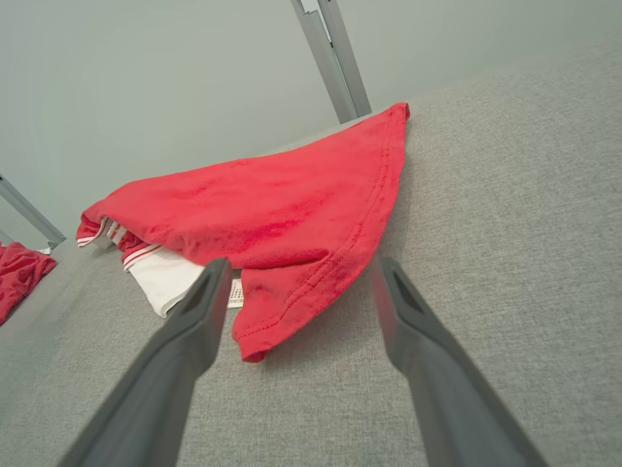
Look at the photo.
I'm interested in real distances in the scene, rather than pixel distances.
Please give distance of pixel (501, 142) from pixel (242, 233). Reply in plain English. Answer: The estimated distance from pixel (242, 233) to pixel (501, 142) is 20.4 cm.
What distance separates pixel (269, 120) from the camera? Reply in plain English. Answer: The depth of pixel (269, 120) is 77.3 cm.
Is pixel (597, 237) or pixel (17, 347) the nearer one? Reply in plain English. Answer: In this photo, of pixel (597, 237) and pixel (17, 347), the one closer to the camera is pixel (597, 237).
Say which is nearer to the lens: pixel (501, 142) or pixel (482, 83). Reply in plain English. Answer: From the camera's viewpoint, the closer of pixel (501, 142) and pixel (482, 83) is pixel (501, 142).
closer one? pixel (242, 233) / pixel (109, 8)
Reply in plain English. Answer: In this photo, of pixel (242, 233) and pixel (109, 8), the one closer to the camera is pixel (242, 233).
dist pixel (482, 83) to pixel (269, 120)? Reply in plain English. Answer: Measured in 3D, the distance from pixel (482, 83) to pixel (269, 120) is 49.0 cm.
